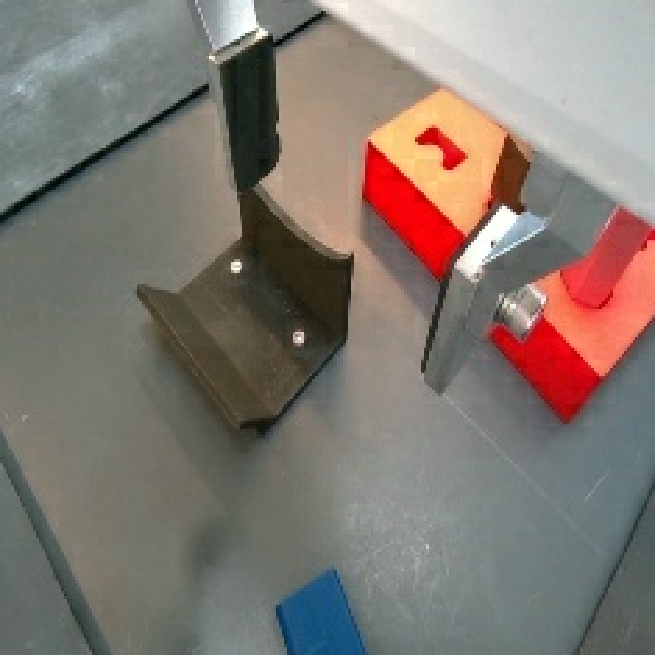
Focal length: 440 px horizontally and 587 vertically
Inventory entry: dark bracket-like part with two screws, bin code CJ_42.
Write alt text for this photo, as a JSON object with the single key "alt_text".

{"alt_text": "Metal gripper fingers above a grey surface with a dark bracket-like part, a red block and a blue piece."}

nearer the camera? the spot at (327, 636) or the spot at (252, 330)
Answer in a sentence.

That would be the spot at (327, 636).

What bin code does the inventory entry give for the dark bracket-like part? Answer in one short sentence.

The bin code given is CJ_42.

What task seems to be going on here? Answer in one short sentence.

A robot gripper seems to be picking up or placing a dark, angled bracket-like part on a grey surface.

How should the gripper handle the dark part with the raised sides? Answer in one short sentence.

Grip it firmly by its tall upright wall and keep clear of the red block nearby.

